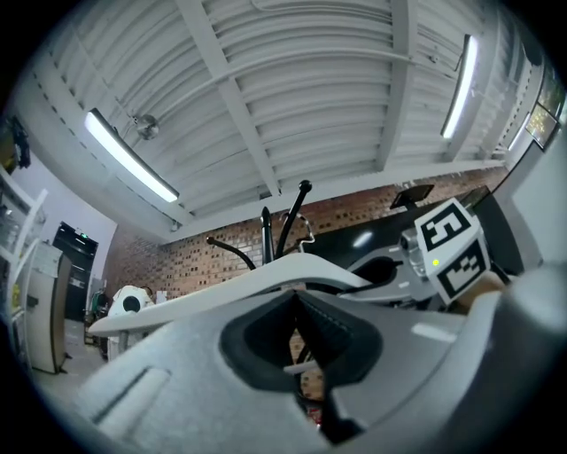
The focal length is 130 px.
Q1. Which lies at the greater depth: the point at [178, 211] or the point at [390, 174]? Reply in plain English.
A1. The farther one is the point at [178, 211].

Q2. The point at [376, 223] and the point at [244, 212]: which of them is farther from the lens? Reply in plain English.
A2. The point at [244, 212], it's more distant.

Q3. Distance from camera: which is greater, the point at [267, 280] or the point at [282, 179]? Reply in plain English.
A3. I think the point at [282, 179].

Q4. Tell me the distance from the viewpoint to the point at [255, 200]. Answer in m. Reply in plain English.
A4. I'd estimate 1.81 metres.

